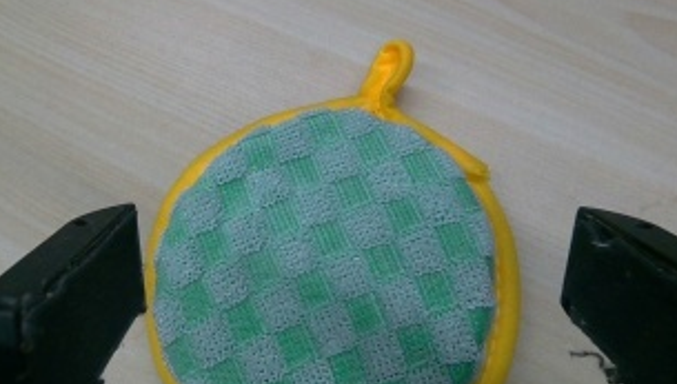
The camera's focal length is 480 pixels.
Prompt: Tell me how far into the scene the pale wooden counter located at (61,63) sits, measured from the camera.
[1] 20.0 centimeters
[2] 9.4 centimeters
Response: 1

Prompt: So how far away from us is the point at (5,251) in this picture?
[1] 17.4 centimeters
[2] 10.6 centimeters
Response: 1

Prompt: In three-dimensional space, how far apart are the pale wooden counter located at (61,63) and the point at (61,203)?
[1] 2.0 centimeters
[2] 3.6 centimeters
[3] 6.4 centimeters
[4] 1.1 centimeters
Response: 3

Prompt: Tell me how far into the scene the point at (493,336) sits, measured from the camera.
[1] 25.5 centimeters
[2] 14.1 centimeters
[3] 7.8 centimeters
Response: 2

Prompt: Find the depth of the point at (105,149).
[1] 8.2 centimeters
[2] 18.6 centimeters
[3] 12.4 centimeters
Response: 2

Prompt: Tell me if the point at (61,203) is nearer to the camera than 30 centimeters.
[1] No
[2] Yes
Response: 2

